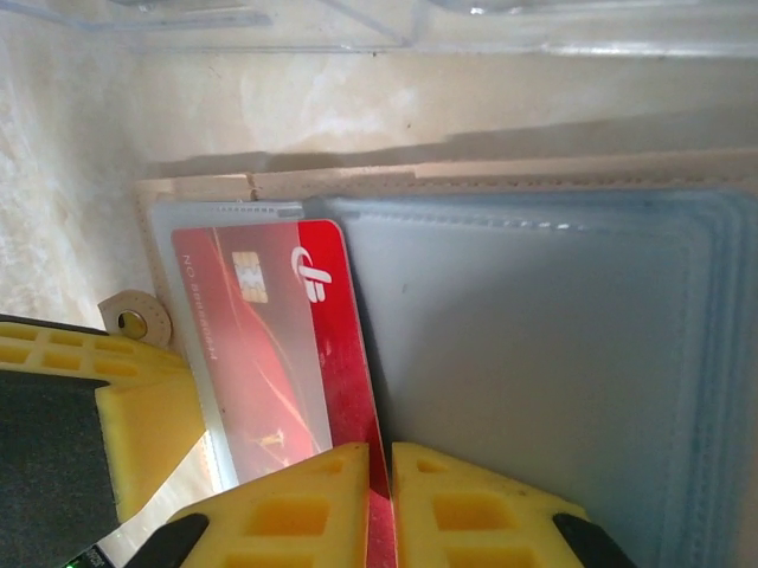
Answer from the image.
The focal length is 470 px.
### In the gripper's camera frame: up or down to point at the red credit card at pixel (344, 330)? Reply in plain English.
Up, in the camera frame.

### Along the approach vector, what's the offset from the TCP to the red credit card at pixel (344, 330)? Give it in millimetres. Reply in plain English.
Close to 8 millimetres.

